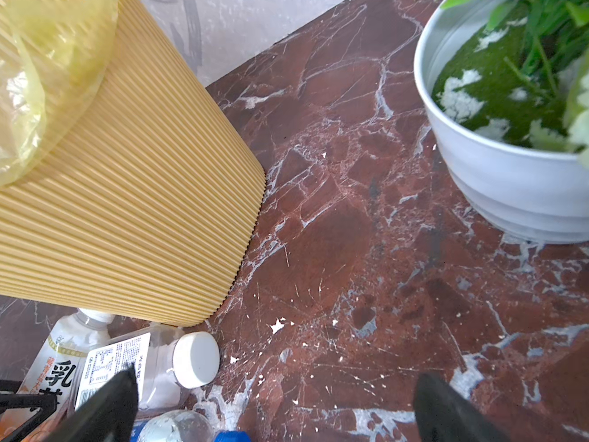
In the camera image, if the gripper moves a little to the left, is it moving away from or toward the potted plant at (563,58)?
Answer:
Away from
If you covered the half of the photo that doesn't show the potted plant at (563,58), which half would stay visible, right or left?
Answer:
Right
